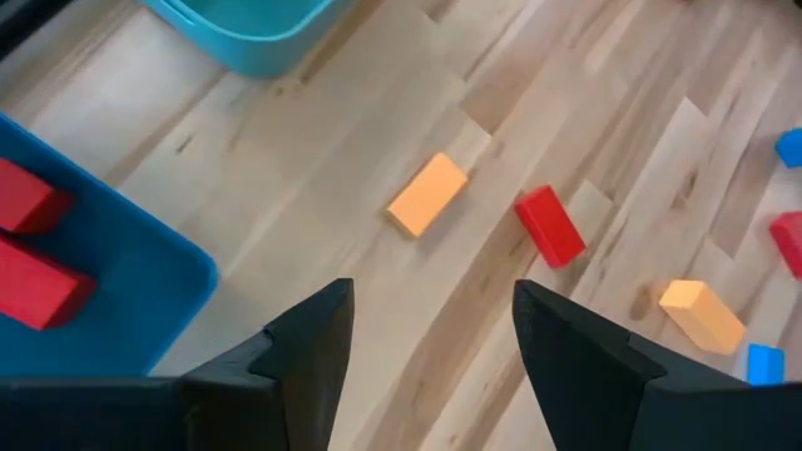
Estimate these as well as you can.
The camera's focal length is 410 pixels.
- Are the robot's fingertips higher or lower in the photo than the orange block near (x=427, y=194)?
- The robot's fingertips are lower in the photo.
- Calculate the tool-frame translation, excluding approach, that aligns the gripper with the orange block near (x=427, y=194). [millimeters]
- Move the gripper 6 millimeters right and 21 millimeters down.
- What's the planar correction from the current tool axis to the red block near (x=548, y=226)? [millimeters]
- To center the red block near (x=548, y=226) on the tool axis, the gripper moves 102 millimeters right and 50 millimeters down.
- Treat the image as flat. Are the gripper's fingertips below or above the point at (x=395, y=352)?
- The gripper's fingertips appear above the point at (x=395, y=352) in the image.
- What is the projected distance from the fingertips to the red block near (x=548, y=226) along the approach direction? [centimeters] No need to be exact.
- 20 centimeters or so.
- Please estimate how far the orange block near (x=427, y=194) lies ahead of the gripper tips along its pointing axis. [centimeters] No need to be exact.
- About 19 centimeters.
